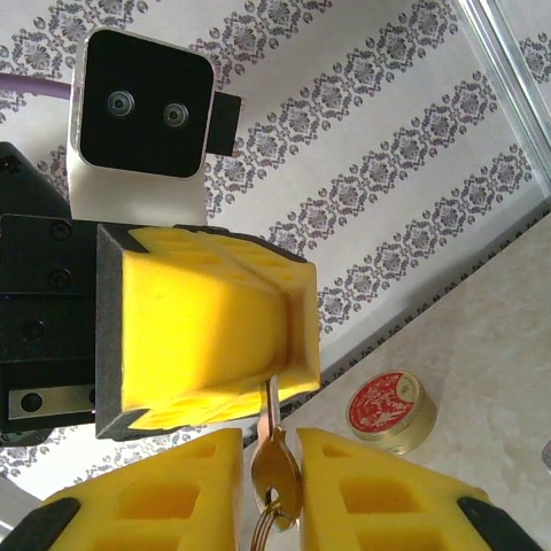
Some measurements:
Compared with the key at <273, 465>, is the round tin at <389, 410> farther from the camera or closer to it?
Farther
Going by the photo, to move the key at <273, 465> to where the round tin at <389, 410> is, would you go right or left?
Right
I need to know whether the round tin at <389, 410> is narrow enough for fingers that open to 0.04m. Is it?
Nope
